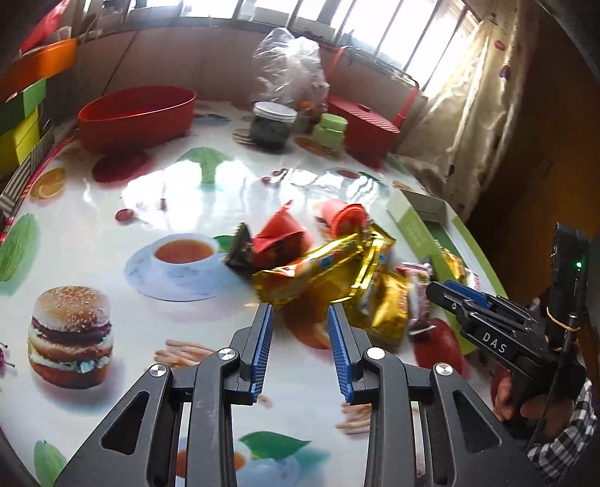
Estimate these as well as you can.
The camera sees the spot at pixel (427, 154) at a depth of 71.7 centimeters.
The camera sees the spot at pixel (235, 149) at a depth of 30.8 centimeters.
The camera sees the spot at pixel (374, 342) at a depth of 18.2 centimeters.
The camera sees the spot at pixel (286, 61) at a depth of 31.7 centimeters.
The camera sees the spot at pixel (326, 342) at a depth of 17.1 centimeters.
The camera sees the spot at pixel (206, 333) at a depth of 14.6 centimeters.
